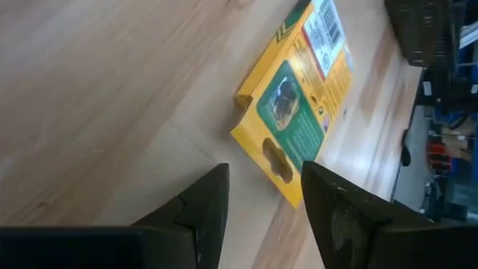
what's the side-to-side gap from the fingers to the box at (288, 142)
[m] Close to 0.01 m to the right.
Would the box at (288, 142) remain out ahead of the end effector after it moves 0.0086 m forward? yes
